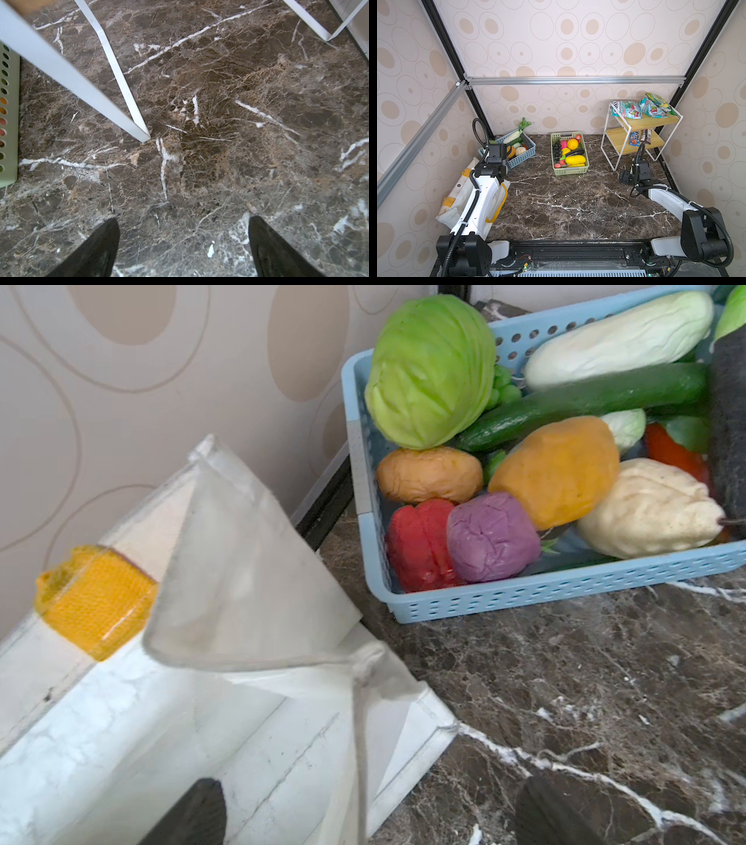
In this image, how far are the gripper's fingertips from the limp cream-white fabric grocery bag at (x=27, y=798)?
19.1 cm

